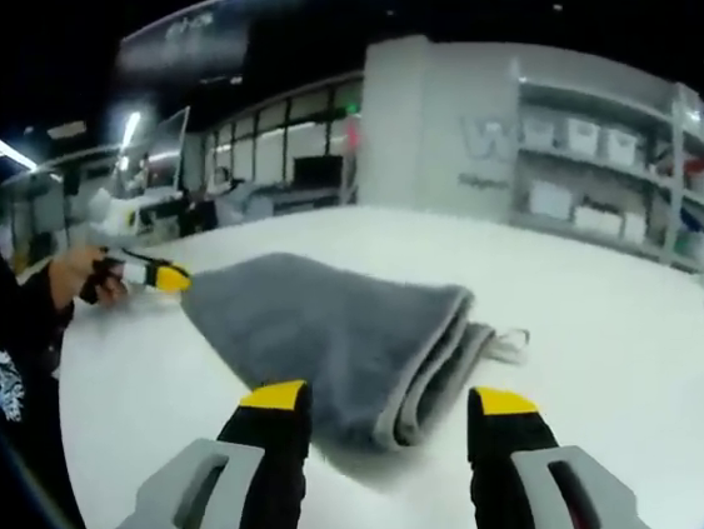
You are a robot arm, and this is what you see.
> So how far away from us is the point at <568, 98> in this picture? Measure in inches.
49.8
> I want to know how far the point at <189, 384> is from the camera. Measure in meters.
0.174
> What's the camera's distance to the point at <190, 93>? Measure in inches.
21.5
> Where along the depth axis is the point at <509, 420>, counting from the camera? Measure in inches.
2.5
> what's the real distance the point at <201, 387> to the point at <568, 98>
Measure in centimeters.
257.1
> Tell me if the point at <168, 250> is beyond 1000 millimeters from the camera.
No.
